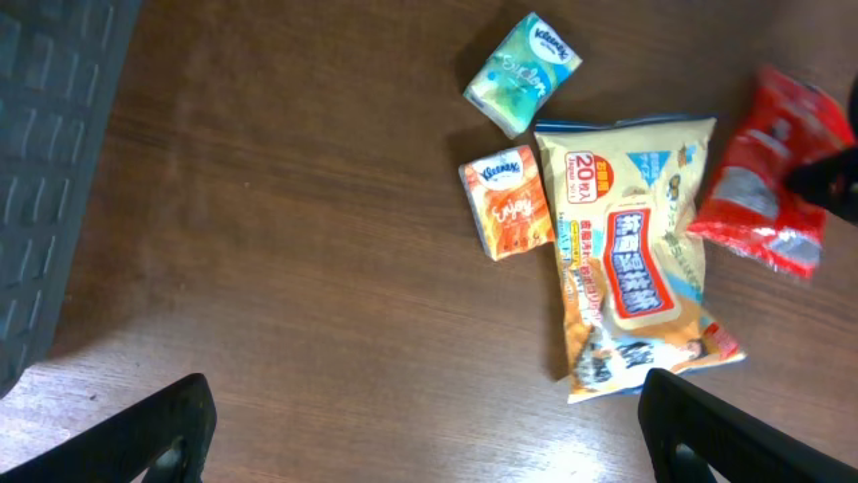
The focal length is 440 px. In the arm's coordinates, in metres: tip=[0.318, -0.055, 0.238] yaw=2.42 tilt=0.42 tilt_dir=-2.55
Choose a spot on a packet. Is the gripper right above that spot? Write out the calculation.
Packet: at (624, 168)
Spot straight below the gripper: (394, 267)
Offset right in the picture ≈ 0.167 m
Offset up in the picture ≈ 0.076 m
Picture right, in the arm's axes = (cos(yaw), sin(yaw)) = (cos(2.42), sin(2.42)) = (-0.751, 0.661)
Picture up, in the arm's axes = (-sin(yaw), cos(yaw)) = (-0.661, -0.751)
Move = offset right × picture right + offset up × picture up = 0.167 × (-0.751, 0.661) + 0.076 × (-0.661, -0.751) = (-0.176, 0.053) m
Goal = tip + move = (0.318, -0.055) + (-0.176, 0.053) = (0.142, -0.002) m
Length of the move = √((-0.176)² + 0.053²) = 0.184 m
Lined up (within 0.02 m)? 0.184 ≥ 0.02, so no
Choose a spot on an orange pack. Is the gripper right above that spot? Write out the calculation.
Orange pack: at (502, 181)
Spot straight below the gripper: (394, 267)
Offset right in the picture ≈ 0.076 m
Offset up in the picture ≈ 0.065 m
Picture right, in the arm's axes = (cos(yaw), sin(yaw)) = (cos(2.42), sin(2.42)) = (-0.751, 0.661)
Picture up, in the arm's axes = (-sin(yaw), cos(yaw)) = (-0.661, -0.751)
Move = offset right × picture right + offset up × picture up = 0.076 × (-0.751, 0.661) + 0.065 × (-0.661, -0.751) = (-0.100, 0.001) m
Goal = tip + move = (0.318, -0.055) + (-0.100, 0.001) = (0.218, -0.054) m
Length of the move = √((-0.100)² + 0.001²) = 0.100 m
Lined up (within 0.02 m)? 0.100 ≥ 0.02, so no
